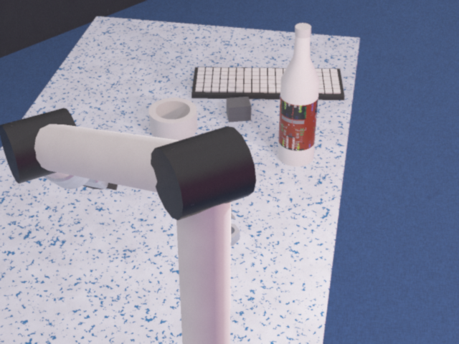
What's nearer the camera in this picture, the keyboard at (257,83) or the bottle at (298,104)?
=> bottle
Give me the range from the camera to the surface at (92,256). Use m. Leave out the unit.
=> 1.45
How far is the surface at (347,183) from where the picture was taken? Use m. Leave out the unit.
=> 3.02
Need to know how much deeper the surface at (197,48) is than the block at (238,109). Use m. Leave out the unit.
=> 0.30
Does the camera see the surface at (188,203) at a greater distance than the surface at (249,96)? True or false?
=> False.
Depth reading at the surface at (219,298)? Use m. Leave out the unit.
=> 0.82
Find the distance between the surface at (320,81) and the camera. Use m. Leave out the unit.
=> 1.91
